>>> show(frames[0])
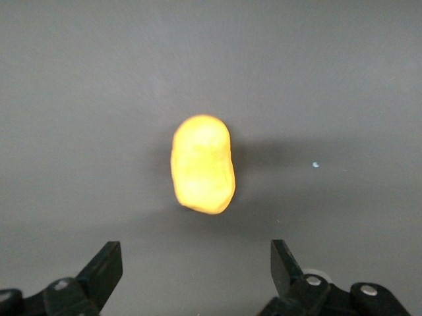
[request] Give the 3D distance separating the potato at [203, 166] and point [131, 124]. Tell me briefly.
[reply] The distance from the potato at [203, 166] to point [131, 124] is 0.090m.
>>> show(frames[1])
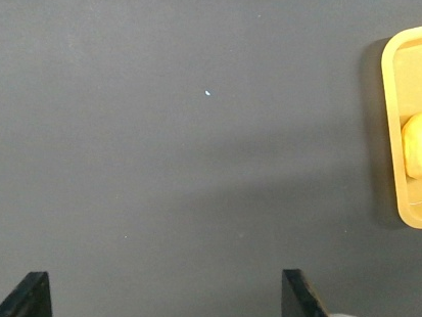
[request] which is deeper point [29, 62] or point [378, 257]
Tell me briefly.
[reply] Comparing point [29, 62] with point [378, 257], the object at greater depth is point [378, 257].
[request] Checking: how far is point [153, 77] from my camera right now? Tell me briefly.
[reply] Point [153, 77] lies at roughly 0.495m from the camera.
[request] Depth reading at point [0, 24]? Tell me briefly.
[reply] Point [0, 24] is at a depth of 0.464m.
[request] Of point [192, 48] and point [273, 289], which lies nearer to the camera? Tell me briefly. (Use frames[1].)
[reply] Comparing point [192, 48] and point [273, 289], the smaller distance from the camera belongs to point [192, 48].
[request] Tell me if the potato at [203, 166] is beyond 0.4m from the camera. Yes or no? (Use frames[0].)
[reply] no
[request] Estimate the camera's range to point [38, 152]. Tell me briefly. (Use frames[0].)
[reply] Point [38, 152] is at a depth of 0.259m.
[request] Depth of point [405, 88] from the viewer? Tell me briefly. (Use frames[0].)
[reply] From where the picture was taken, point [405, 88] is about 0.264m away.
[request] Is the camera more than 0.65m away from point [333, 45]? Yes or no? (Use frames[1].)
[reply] no
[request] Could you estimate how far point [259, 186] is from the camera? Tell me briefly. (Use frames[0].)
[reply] The distance from the camera to point [259, 186] is 0.277m.
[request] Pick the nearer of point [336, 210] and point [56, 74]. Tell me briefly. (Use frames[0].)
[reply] Point [336, 210] and point [56, 74] differ in depth, and the closer of them is point [56, 74].
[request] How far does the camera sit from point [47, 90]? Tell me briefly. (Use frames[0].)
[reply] From the lens, point [47, 90] is about 0.248m away.
